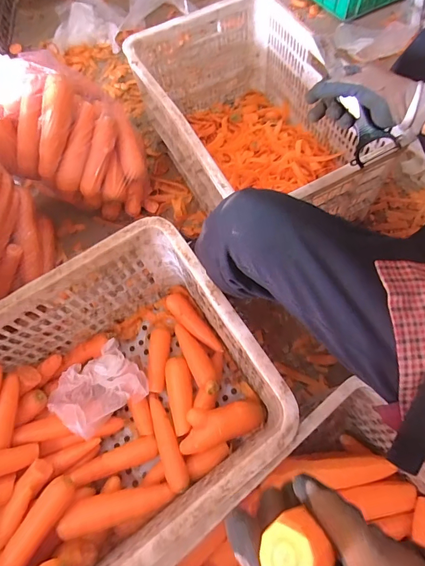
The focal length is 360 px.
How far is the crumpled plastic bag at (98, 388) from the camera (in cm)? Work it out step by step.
Endpoints: (59, 419), (135, 362)
Actual size ≈ 16.3 cm
Size in the image = √((135 − 59)² + (419 − 362)²) = 95 px
Distance = focal length × actual size / size in the image = 360 × 16.3 / 95 = 61.8 cm
